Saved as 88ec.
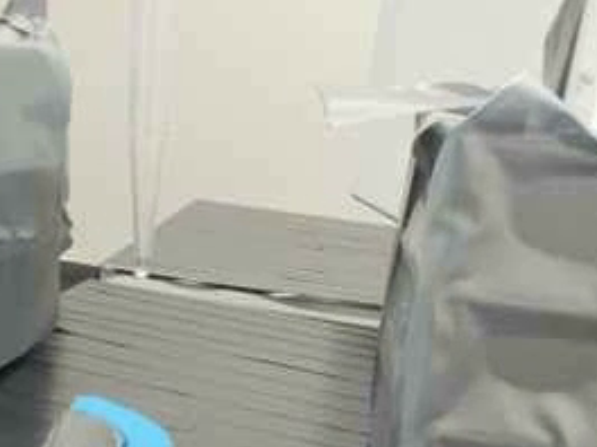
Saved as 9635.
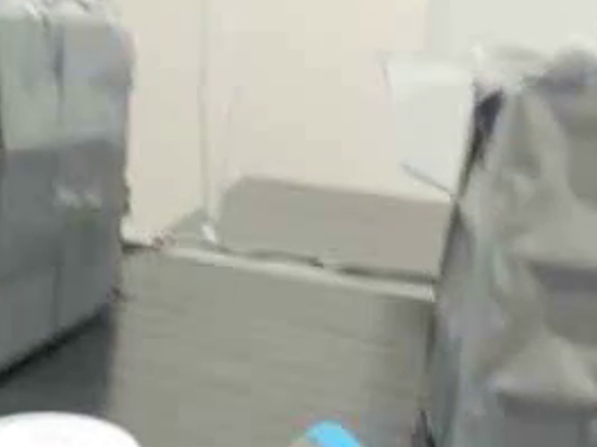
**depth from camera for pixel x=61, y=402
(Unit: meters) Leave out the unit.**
0.299

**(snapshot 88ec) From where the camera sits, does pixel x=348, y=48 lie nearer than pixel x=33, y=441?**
no

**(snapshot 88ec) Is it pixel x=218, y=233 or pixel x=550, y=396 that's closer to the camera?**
pixel x=550, y=396

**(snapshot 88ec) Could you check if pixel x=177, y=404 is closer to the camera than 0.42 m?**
yes

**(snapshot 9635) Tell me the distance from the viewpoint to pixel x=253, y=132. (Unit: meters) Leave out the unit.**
1.175

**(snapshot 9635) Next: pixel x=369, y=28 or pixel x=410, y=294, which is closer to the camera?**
pixel x=410, y=294

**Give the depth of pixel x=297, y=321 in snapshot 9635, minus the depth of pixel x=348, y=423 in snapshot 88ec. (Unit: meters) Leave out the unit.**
0.073

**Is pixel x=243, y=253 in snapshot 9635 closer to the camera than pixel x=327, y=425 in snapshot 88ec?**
no

